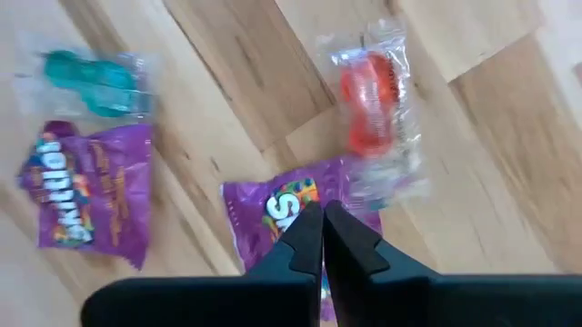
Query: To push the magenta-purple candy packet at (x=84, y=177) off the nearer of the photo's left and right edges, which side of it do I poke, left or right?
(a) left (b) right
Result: (b) right
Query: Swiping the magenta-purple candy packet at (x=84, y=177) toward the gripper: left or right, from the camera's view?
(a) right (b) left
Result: (a) right
